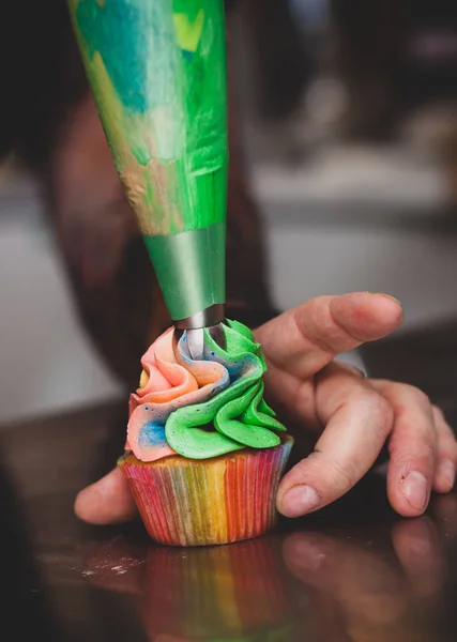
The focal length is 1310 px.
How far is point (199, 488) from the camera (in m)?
0.451
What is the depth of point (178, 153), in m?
0.436
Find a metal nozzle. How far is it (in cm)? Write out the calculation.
Position in the image: (198, 330)
Opposite edges: (174, 351), (223, 312)
Size in the image = sqrt((223 - 174)**2 + (351 - 312)**2) = 63 px
Physical size ~ 2.2 cm
Depth = focal length * physical size / size in the image = 1310 * 2.2 / 63 = 45.7 cm
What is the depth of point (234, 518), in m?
0.459
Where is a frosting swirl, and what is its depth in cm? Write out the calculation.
Position in the image: (202, 398)
Opposite edges: (127, 428), (264, 370)
Size in the image = sqrt((264 - 127)**2 + (428 - 370)**2) = 149 px
Physical size ~ 5.2 cm
Depth = focal length * physical size / size in the image = 1310 * 5.2 / 149 = 45.7 cm
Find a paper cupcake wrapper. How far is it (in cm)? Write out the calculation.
Position in the image: (208, 495)
Opposite edges: (137, 502), (276, 487)
Size in the image = sqrt((276 - 137)**2 + (502 - 487)**2) = 140 px
Physical size ~ 4.9 cm
Depth = focal length * physical size / size in the image = 1310 * 4.9 / 140 = 45.9 cm
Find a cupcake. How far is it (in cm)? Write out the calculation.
Position in the image: (203, 441)
Opposite edges: (206, 332), (206, 544)
Size in the image = 544 - 332 = 212 px
Physical size ~ 7.4 cm
Depth = focal length * physical size / size in the image = 1310 * 7.4 / 212 = 45.7 cm
